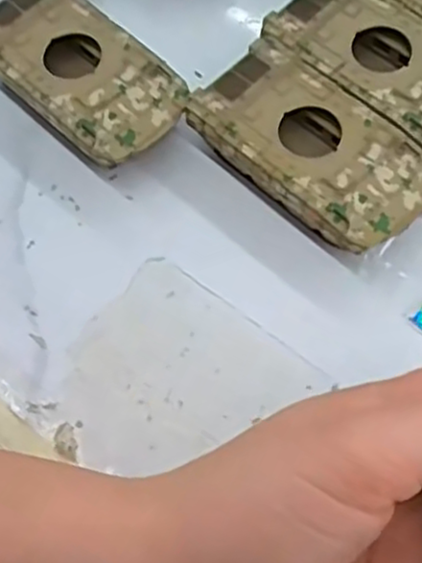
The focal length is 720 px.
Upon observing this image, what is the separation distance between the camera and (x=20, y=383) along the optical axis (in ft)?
0.880

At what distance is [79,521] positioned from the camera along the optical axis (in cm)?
17.8

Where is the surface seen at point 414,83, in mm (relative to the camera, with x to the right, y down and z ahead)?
(81, -78, 297)

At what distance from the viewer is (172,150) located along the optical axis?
31.1cm

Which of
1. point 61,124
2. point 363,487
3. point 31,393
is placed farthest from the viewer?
point 61,124

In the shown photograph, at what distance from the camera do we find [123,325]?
0.906 feet

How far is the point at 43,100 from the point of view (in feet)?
0.976

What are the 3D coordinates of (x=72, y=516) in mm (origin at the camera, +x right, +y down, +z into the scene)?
(-36, 60, 179)

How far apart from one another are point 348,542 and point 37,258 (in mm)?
184

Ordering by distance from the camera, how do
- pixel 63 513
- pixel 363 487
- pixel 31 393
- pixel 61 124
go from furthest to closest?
pixel 61 124 > pixel 31 393 > pixel 63 513 > pixel 363 487

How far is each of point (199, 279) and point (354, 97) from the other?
9.6cm

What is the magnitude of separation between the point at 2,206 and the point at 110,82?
68 millimetres

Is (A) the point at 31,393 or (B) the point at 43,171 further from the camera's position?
(B) the point at 43,171

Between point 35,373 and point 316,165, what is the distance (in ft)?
0.439

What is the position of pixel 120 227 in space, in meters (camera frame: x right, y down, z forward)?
(-0.037, -0.022, 0.297)

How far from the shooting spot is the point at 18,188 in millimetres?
306

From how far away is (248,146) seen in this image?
0.285 meters

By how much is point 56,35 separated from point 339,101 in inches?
4.81

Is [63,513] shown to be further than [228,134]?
No

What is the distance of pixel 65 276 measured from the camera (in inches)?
11.30

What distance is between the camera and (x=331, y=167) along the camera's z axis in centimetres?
28.0

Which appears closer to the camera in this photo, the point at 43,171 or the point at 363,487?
the point at 363,487

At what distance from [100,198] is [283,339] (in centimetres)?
9.8
